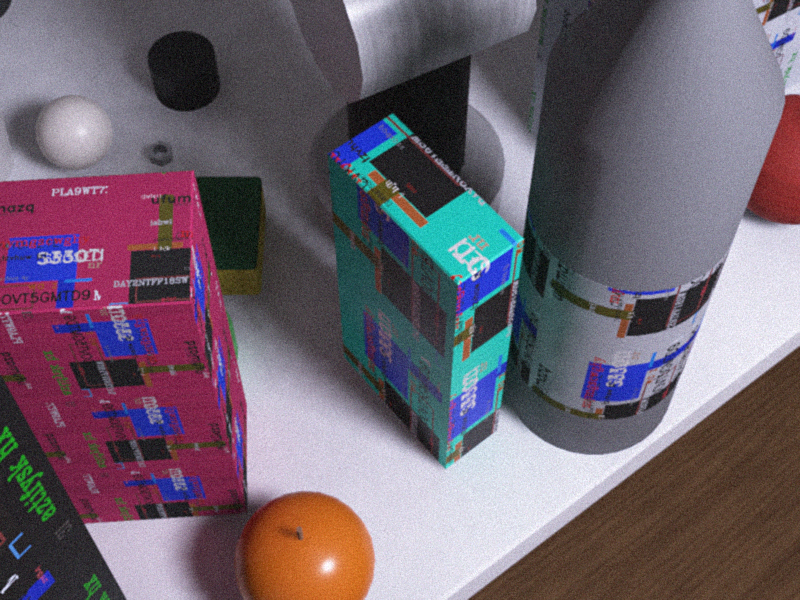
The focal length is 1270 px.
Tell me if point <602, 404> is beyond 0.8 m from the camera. No
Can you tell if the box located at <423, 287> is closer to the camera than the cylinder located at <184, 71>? Yes
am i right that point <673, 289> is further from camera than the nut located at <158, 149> No
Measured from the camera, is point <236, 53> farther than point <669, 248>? Yes
